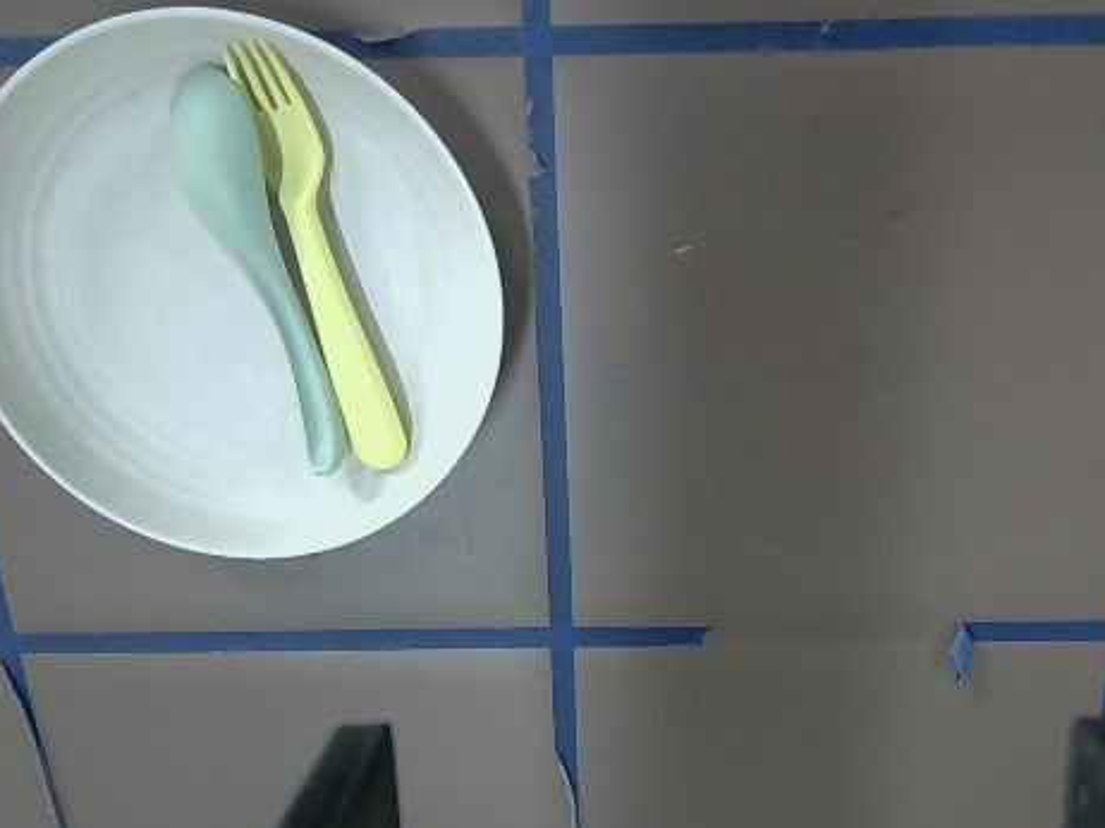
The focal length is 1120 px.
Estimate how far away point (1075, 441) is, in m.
0.443
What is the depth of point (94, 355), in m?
0.431
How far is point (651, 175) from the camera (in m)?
0.409
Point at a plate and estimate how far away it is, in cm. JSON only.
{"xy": [120, 345], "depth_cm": 43.2}
